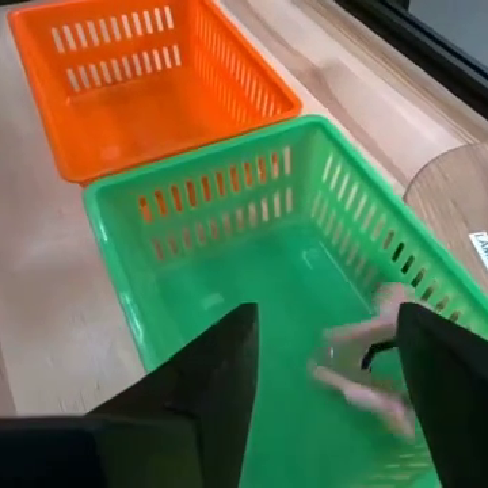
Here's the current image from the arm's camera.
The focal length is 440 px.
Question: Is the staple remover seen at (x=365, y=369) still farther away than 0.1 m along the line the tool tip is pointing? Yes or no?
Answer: no

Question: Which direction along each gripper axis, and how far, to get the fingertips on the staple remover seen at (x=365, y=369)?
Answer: right: 0.019 m, down: 0.058 m, forward: 0.058 m

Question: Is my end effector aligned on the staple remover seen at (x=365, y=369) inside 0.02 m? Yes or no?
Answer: no

